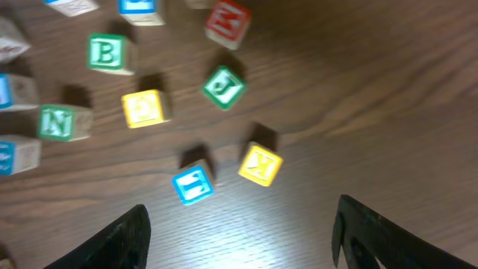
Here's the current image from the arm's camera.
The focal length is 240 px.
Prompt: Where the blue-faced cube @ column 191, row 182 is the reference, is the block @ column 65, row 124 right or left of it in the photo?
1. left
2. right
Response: 1

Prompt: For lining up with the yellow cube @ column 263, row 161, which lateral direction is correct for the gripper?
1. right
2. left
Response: 1

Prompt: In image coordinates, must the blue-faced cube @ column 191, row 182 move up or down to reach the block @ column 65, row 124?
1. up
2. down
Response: 1

